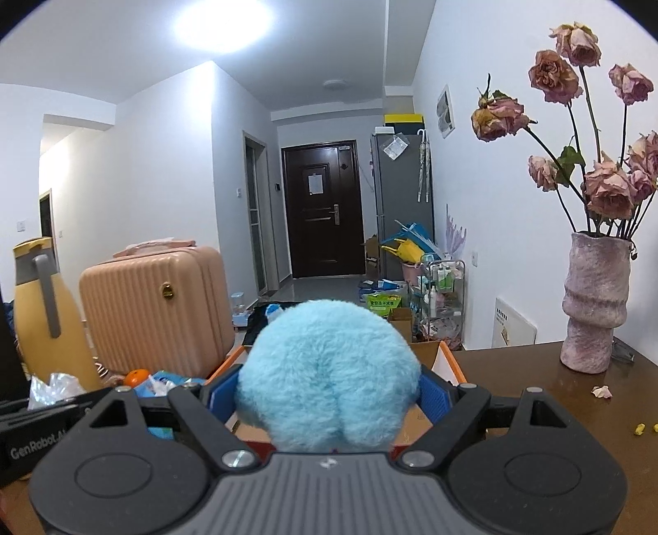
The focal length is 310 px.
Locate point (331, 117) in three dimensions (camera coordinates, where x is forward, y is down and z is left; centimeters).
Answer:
(411.0, -271.4, -2.9)

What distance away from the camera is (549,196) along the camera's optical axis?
0.79m

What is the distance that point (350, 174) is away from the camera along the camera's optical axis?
14.374 feet

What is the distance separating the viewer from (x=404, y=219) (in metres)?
2.85

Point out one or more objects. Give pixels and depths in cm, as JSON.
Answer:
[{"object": "open cardboard box", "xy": [450, 362], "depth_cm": 38.6}, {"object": "brown table", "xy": [514, 371], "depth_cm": 45.5}, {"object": "blue plush toy", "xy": [329, 375], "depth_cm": 12.4}]

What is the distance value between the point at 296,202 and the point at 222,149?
6.713ft

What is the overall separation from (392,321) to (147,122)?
308.4 centimetres

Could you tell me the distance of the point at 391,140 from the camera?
265.3 cm

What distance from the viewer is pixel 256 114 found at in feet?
11.40

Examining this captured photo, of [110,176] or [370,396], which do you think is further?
[110,176]

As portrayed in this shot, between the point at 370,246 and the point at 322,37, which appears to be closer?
the point at 322,37

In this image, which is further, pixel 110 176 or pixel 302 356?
pixel 110 176

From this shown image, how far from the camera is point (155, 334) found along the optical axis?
1.550 feet

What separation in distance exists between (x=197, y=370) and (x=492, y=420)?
1.618 ft

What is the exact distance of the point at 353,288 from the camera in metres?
4.24

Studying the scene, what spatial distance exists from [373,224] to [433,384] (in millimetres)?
4611

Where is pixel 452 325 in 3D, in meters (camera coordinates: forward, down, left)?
(2.007, 0.203, -0.856)

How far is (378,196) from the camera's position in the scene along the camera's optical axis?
284.4 centimetres
